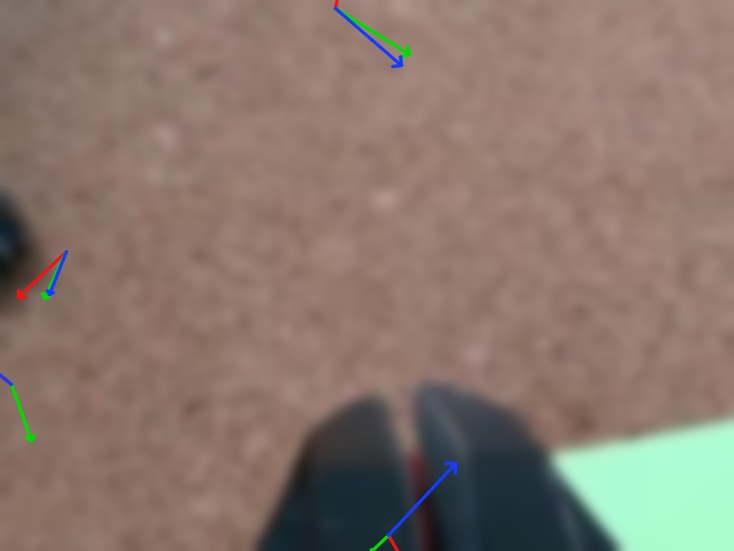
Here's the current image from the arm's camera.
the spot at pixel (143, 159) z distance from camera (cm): 15.1
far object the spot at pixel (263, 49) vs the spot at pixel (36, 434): spot at pixel (263, 49)
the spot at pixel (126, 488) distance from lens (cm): 11.4
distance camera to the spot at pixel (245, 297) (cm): 13.3
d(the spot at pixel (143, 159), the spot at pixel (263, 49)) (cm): 3.1
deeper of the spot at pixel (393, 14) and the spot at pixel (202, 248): spot at pixel (393, 14)
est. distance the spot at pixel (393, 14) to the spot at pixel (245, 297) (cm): 6.6
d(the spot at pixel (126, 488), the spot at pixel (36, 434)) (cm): 1.4
